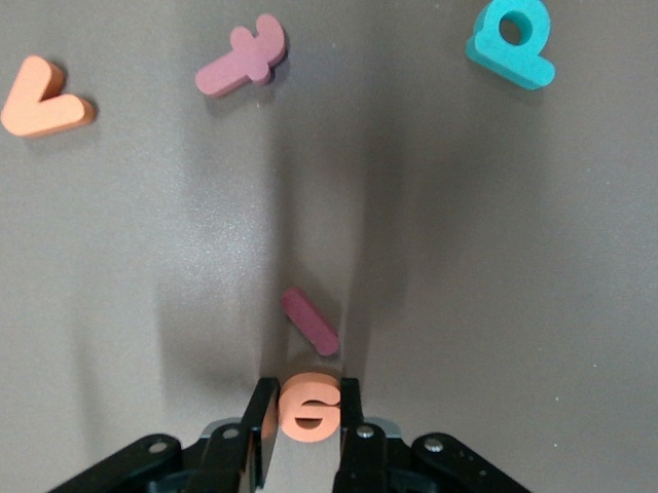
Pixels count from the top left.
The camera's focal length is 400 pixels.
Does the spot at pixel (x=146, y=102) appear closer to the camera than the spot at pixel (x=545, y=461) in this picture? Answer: Yes
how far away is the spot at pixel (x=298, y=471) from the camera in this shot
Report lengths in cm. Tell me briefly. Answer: The camera is 16 centimetres from the spot at pixel (x=298, y=471).
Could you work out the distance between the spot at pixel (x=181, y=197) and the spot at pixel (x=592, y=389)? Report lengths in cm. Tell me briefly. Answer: Best guess: 18 centimetres.
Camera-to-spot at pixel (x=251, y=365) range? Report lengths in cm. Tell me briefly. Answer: That's 15 centimetres.
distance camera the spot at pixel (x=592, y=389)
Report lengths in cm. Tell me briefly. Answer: Roughly 16 centimetres.
